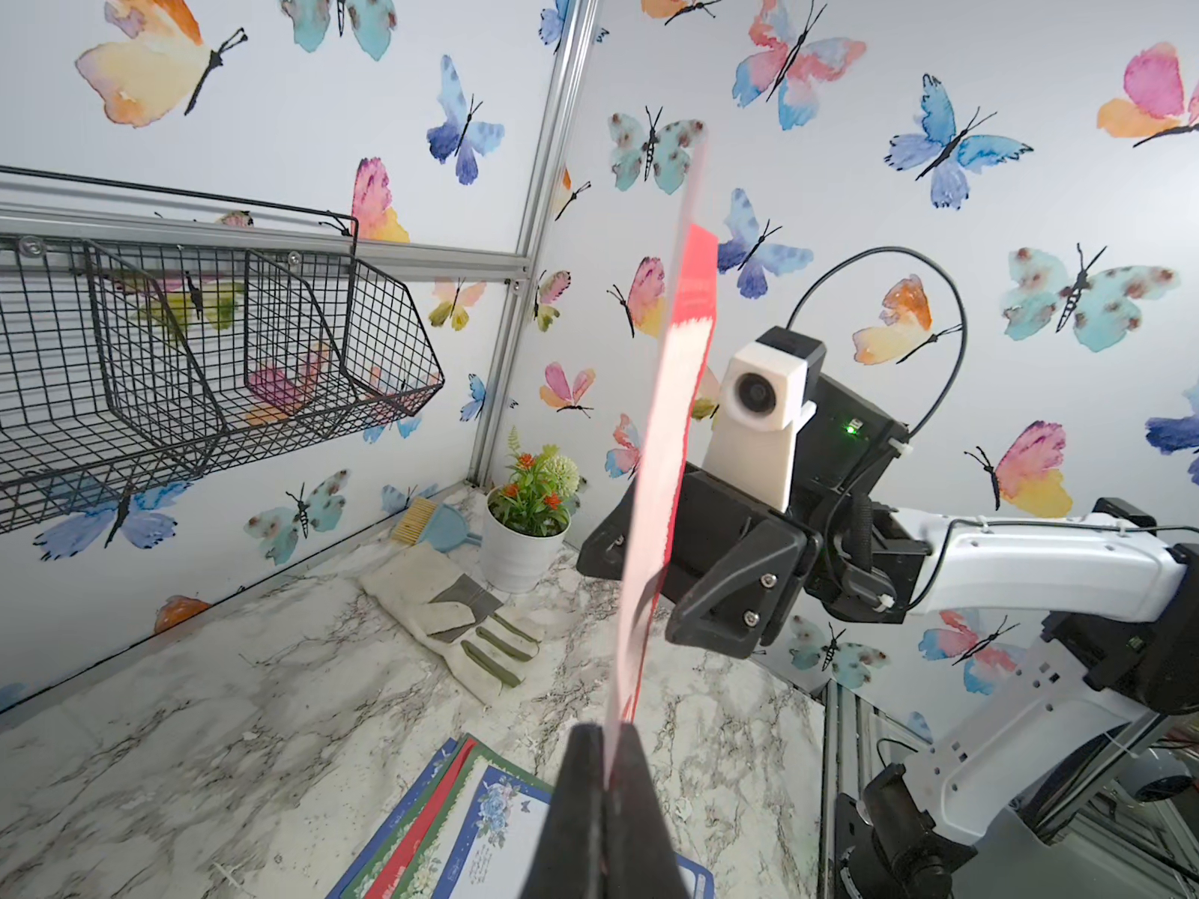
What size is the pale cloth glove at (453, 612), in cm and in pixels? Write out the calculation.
Actual size ≈ 25.4 cm
Edges: (395, 556), (523, 679)
Size in pixels = √((523 − 395)² + (679 − 556)²) = 178 px
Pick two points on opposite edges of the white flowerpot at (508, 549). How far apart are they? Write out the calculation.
Actual size ≈ 10.6 cm
Edges: (482, 537), (549, 567)
Size in pixels = √((549 − 482)² + (567 − 537)²) = 73 px
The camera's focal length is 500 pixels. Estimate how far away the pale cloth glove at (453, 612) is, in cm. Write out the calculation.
Distance from the camera = focal length × actual size / size in pixels = 500 × 25.4 / 178 = 71.3 cm
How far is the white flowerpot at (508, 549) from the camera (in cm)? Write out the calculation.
Distance from the camera = focal length × actual size / size in pixels = 500 × 10.6 / 73 = 72.6 cm
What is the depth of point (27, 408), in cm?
36.1
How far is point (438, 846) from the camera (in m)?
0.463
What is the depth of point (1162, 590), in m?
0.336
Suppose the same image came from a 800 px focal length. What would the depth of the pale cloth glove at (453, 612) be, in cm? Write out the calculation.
Distance from the camera = focal length × actual size / size in pixels = 800 × 25.4 / 178 = 114.2 cm
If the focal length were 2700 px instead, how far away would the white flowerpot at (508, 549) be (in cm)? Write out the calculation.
Distance from the camera = focal length × actual size / size in pixels = 2700 × 10.6 / 73 = 392.1 cm
